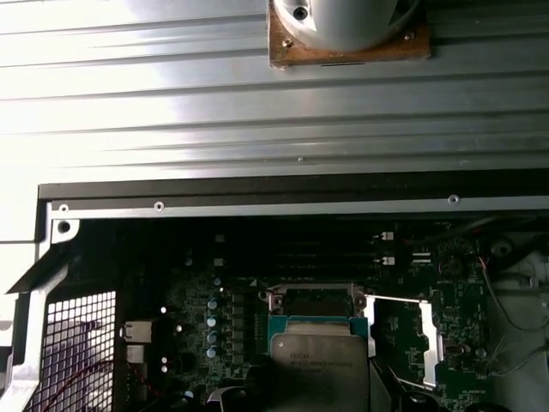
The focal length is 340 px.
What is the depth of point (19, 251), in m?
0.17
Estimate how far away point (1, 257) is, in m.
0.17
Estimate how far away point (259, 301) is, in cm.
30.0
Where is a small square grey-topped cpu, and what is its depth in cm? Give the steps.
Position in the image: (321, 369)
Edges: (274, 372), (367, 372)
Span in the image = 367 − 274 = 93 px
Physical span ≈ 3.6 cm
Distance = focal length × physical span / span in the image = 340 × 3.6 / 93 = 13.2 cm
